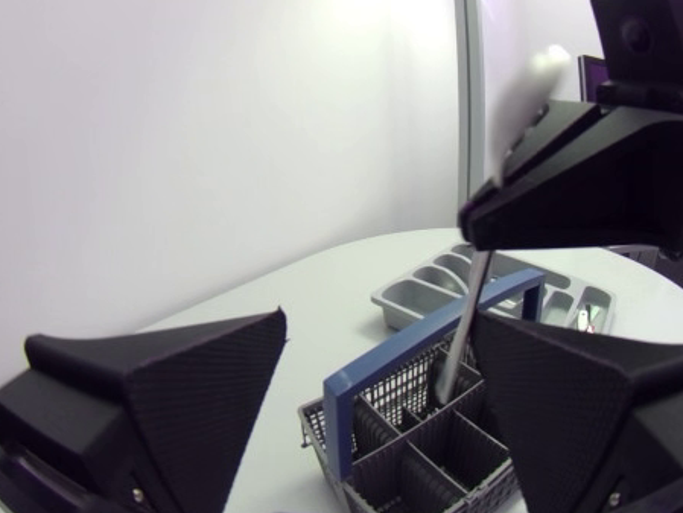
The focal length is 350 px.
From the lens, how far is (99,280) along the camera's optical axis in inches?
21.13

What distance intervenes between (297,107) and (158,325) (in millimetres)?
563

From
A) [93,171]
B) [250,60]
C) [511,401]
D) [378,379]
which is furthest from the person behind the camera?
[250,60]

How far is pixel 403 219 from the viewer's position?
1123 mm

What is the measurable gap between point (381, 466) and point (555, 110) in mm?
259

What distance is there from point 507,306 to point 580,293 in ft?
0.46

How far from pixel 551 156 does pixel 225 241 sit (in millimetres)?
699

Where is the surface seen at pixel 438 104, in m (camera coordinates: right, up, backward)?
(0.338, 0.537, -1.099)

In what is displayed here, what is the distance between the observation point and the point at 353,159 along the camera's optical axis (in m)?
0.91

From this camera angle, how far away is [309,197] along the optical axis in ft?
2.76

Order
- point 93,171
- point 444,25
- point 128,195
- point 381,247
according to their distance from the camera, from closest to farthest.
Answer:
point 93,171
point 128,195
point 381,247
point 444,25

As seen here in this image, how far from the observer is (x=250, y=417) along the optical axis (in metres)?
0.09

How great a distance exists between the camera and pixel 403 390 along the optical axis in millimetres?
329

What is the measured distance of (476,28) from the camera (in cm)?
70.4

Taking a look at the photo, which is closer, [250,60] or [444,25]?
[250,60]

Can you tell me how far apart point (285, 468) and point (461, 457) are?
0.19 m

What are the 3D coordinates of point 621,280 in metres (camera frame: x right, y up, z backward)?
(0.597, -0.067, -0.563)

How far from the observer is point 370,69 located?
2.804ft

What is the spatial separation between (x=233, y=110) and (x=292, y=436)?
1.978ft

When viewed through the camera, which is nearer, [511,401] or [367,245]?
[511,401]

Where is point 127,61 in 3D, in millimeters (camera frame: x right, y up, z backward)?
(-399, 334, -459)

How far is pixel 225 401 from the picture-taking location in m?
0.07

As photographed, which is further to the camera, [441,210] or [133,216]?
[441,210]
